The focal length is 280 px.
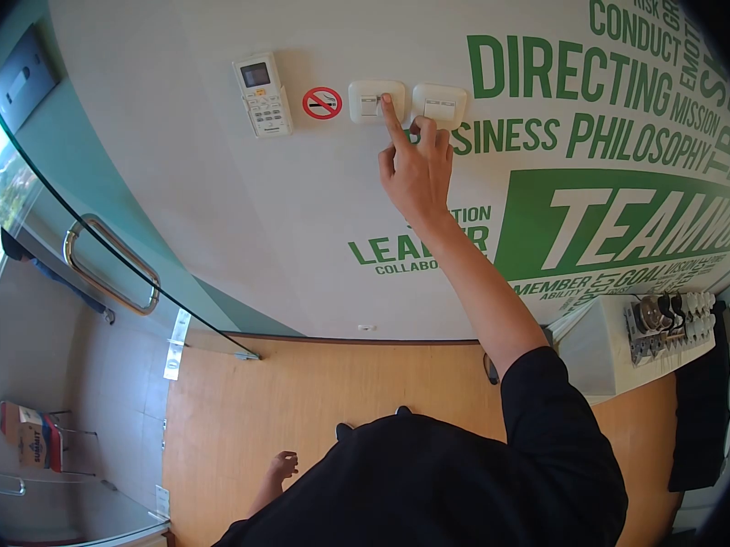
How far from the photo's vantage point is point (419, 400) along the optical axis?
1.44m

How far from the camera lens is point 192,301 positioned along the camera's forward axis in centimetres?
87.0

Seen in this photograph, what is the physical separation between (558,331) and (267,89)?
1.58 m

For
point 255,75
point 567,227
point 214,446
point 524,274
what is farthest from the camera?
point 214,446

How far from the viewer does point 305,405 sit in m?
1.45

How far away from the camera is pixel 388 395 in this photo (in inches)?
58.50

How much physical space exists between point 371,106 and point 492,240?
0.47 meters

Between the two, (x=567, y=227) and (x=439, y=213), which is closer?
(x=439, y=213)

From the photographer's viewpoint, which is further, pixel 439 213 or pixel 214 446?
pixel 214 446

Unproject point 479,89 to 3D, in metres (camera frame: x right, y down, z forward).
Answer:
(0.172, -0.271, 0.323)

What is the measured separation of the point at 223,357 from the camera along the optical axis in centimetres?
154.7

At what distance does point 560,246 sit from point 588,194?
22.7cm

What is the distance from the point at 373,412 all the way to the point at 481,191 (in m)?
1.31

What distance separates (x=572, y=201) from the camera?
0.51 m

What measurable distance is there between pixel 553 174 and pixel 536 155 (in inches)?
2.97

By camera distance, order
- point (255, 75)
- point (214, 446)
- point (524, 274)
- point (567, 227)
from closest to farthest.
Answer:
1. point (255, 75)
2. point (567, 227)
3. point (524, 274)
4. point (214, 446)

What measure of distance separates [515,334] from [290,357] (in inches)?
57.00

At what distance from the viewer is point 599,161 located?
391mm

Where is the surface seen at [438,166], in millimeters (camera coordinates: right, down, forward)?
(106, -153, 370)

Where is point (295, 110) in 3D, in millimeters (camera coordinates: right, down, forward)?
(-102, -252, 368)

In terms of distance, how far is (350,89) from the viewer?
34.2cm

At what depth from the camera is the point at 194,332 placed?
161.9cm
